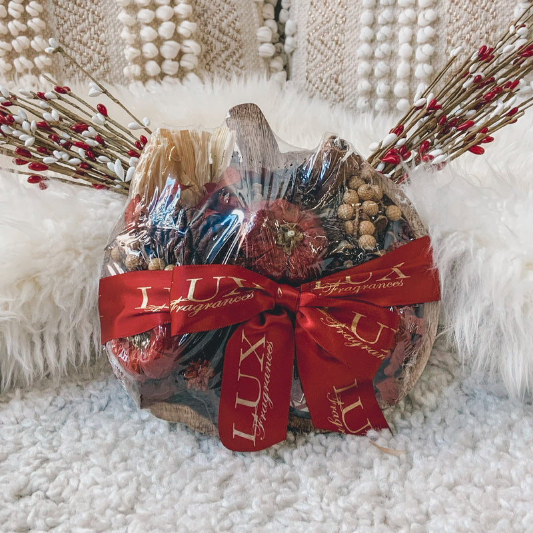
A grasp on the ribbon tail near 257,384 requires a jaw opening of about 40 mm.
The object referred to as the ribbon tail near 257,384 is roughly 83 mm long.
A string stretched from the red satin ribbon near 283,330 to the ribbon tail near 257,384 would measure 35 mm.
